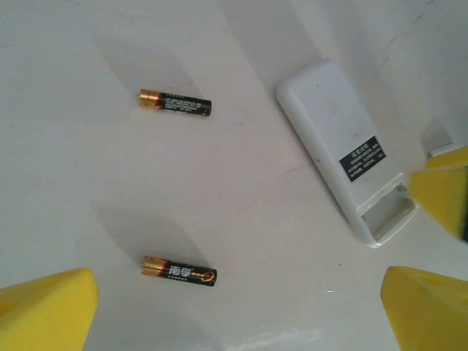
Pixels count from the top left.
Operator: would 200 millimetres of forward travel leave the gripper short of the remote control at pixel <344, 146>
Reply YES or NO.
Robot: NO
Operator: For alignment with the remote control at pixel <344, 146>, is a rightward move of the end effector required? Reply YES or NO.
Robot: YES
